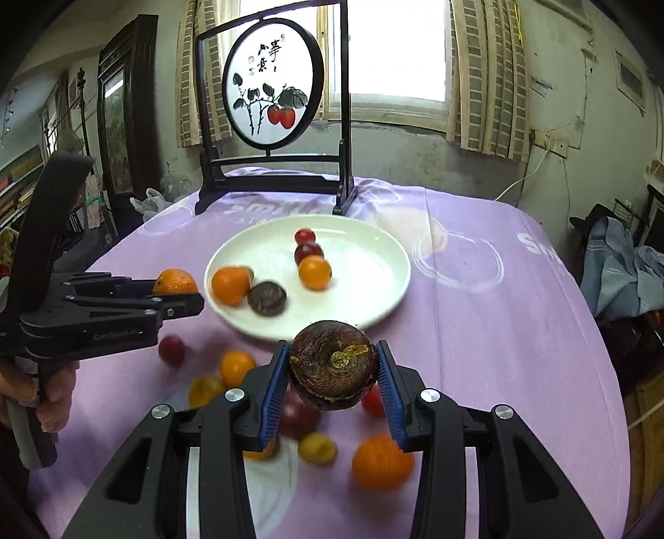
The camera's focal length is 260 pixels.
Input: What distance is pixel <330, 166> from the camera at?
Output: approximately 43.0 inches
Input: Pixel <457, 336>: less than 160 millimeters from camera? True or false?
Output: false
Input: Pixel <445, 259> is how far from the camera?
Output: approximately 13.7 inches
